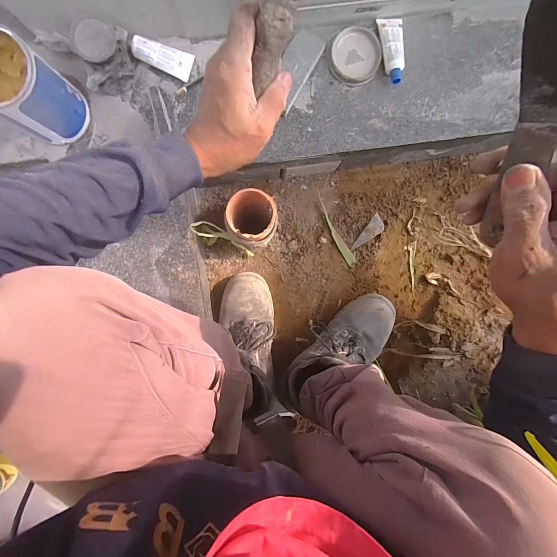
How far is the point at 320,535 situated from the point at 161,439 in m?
0.147

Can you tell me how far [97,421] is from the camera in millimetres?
203

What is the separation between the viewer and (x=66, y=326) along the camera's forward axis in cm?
17.9

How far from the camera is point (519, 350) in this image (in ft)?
0.777

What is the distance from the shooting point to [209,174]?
0.886 ft

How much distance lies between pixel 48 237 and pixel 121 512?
192 mm

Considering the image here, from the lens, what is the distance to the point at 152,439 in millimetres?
241

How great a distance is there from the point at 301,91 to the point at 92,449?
1.843ft

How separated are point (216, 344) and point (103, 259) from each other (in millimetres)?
262

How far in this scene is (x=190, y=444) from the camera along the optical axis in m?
0.275

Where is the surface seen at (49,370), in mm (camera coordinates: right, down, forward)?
(-141, 56, 174)

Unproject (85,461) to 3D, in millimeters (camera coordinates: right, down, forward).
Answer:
(-146, 138, 213)

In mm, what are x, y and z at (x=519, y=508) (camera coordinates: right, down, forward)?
(142, 136, 167)

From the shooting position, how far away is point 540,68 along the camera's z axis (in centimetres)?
14.9

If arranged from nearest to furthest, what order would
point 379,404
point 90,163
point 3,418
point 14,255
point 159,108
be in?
point 3,418 < point 14,255 < point 90,163 < point 379,404 < point 159,108

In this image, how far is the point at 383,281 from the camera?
619 mm

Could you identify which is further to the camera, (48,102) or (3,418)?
(48,102)

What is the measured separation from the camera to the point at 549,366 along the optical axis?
0.711 feet

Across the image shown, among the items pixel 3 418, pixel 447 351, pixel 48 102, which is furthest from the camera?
pixel 447 351

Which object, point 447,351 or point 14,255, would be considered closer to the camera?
point 14,255

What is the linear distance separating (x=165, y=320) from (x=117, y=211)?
0.347 feet

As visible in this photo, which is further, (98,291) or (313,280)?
(313,280)

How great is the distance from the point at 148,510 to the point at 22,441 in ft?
0.309
